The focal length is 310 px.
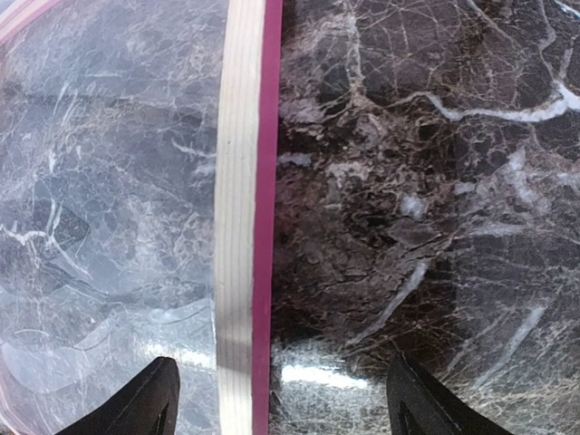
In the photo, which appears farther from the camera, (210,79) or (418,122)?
(210,79)

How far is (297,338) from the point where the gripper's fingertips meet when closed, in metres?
0.022

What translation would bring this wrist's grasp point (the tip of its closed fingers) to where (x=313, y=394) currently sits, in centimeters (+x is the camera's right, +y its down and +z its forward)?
(1.2, 2.0, 2.0)

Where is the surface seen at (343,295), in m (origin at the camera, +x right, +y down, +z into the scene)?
(0.022, 0.028, 0.108)

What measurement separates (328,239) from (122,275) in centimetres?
10.2

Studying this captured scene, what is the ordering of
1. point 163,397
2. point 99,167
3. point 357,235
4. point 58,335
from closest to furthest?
point 163,397
point 357,235
point 99,167
point 58,335

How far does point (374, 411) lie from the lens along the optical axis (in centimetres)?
10.6

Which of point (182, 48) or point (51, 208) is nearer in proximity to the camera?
point (182, 48)

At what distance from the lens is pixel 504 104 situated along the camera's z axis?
0.284 ft

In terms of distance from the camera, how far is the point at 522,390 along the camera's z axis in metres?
0.087

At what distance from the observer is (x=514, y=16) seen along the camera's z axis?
81 mm

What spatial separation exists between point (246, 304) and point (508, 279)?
95mm

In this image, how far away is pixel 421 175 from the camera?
98 mm

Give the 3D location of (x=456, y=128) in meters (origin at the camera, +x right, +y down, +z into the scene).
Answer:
(0.060, -0.031, 0.093)

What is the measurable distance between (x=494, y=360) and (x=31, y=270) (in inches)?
10.67

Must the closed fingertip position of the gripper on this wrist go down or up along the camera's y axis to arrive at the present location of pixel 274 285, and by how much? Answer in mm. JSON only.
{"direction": "up", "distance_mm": 27}

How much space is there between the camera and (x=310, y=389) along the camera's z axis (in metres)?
0.113

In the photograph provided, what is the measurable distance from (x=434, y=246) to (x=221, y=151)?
0.082 meters

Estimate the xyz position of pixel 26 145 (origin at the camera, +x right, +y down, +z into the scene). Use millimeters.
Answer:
(-181, -52, 165)

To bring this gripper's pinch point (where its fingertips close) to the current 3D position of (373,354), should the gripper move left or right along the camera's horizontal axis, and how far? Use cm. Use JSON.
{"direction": "right", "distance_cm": 3.4}

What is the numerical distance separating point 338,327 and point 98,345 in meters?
0.139

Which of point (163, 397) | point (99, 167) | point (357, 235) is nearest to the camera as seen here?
point (163, 397)

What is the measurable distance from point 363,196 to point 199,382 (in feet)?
0.363

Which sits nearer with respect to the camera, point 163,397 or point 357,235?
point 163,397

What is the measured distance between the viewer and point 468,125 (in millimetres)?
91

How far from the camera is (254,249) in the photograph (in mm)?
104

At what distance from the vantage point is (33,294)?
0.171m
